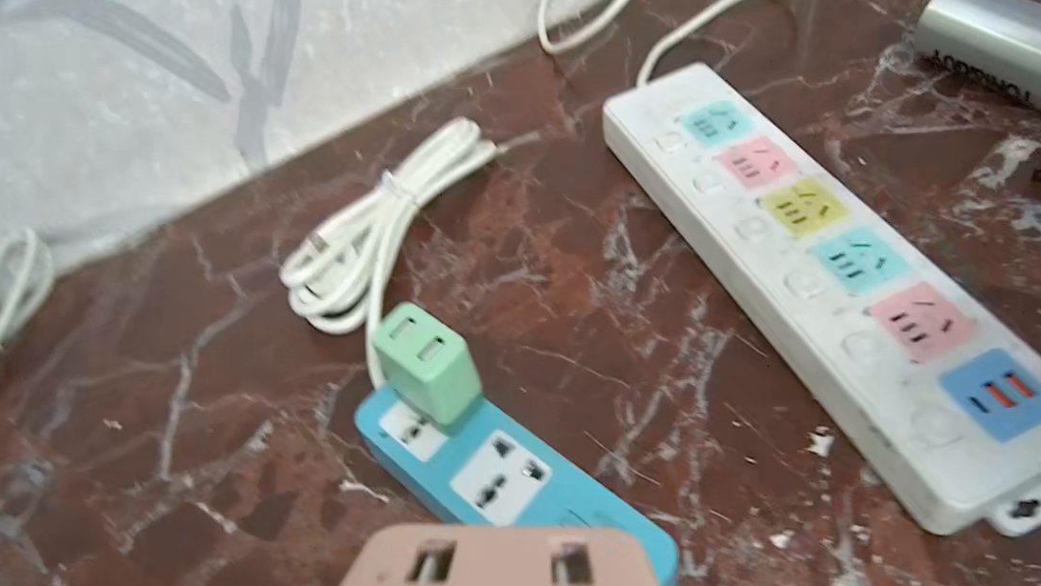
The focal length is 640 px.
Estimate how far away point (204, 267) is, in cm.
44.7
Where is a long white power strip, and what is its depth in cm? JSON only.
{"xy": [949, 403], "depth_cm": 27.1}
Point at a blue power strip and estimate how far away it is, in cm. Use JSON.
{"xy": [486, 474], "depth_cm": 28.6}
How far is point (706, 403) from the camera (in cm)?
32.3
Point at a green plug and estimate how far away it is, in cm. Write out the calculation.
Location: (429, 368)
Edges: (383, 321), (472, 406)
Apparent size = sqrt((472 - 383)**2 + (406 - 321)**2) = 123 px
Real size ~ 5.3 cm
Depth = focal length * real size / apparent size = 640 * 5.3 / 123 = 27.6 cm
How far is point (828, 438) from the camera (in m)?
0.302
